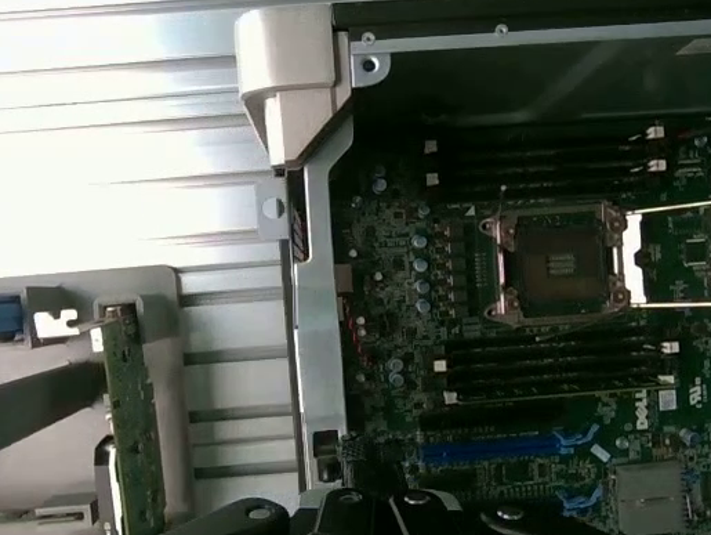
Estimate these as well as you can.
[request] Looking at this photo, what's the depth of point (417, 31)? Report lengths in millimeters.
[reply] 208 millimeters
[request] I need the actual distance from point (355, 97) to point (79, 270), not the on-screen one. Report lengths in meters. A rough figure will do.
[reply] 0.25 meters
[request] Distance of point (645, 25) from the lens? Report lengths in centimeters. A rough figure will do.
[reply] 21 centimeters
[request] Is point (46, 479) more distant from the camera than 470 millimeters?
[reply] No
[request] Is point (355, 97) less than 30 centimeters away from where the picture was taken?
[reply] Yes
